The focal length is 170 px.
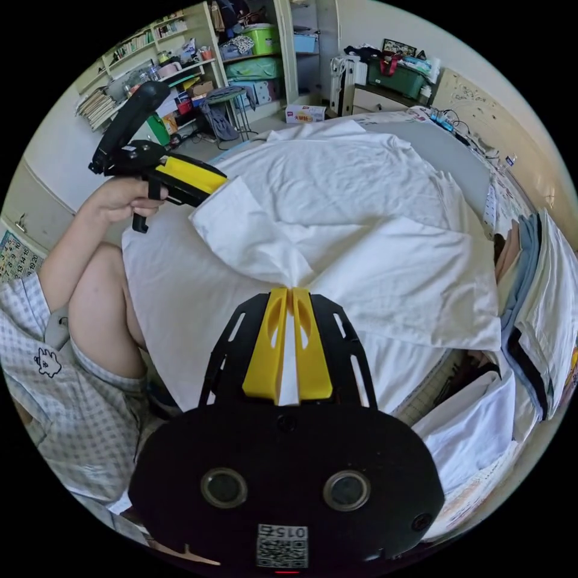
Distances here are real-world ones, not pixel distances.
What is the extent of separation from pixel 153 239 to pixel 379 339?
1.757ft

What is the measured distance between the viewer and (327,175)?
365 millimetres

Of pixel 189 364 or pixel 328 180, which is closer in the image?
pixel 189 364

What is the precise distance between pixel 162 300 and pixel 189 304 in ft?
0.235

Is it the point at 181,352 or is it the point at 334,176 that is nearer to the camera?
the point at 181,352

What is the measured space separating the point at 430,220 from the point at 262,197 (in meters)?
0.404

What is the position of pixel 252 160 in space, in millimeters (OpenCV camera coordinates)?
(-116, -404, 409)

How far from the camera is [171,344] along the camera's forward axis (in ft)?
0.871

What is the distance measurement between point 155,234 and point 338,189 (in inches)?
18.28

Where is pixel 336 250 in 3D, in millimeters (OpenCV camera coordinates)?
(81, -82, 296)

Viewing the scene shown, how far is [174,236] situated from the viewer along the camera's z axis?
0.330m

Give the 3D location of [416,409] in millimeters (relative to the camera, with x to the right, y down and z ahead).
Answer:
(232, 208, 227)

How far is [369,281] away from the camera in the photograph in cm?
27.6

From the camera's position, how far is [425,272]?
0.271 meters

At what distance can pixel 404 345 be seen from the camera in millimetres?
244

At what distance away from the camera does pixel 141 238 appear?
33.9 cm

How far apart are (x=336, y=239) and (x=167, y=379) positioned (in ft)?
1.348

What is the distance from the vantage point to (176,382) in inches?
9.83

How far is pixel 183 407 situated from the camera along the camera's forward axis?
23.6 cm

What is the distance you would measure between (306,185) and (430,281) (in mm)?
339

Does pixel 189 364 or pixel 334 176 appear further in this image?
pixel 334 176
